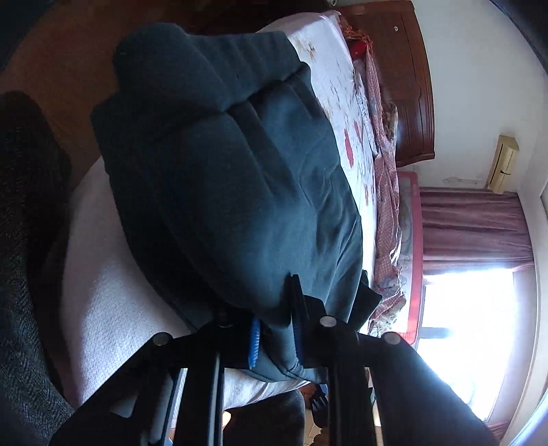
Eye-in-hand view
Give the pixel coordinates of the white bed. If something is missing from the image, reply "not visible". (x=103, y=309)
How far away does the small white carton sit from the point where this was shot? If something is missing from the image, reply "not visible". not visible
distance from the spot at pixel (x=447, y=304) to the spot at pixel (x=114, y=295)? Going straight from the spot at pixel (x=447, y=304) to the spot at pixel (x=114, y=295) covers 267 centimeters.
How far is the spot at pixel (x=131, y=82) from where the picture was taken? From where the picture was taken, the spot at pixel (x=131, y=82) is about 6 centimeters away.
